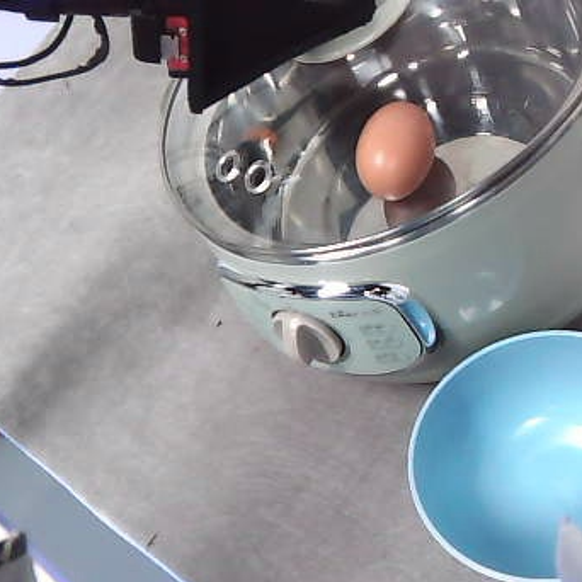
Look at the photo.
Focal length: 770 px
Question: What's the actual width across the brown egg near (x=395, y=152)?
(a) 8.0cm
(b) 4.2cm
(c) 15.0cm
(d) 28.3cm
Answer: b

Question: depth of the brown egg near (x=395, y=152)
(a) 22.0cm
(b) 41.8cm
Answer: b

